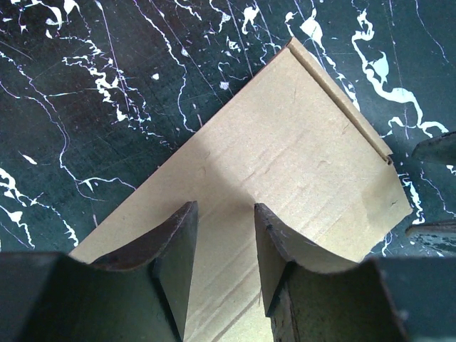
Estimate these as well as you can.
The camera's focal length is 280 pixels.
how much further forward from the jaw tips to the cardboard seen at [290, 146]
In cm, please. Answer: Approx. 3.2cm
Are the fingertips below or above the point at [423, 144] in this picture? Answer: Below
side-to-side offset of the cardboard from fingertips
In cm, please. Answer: 3.6cm right
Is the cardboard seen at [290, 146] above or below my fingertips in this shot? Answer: Above
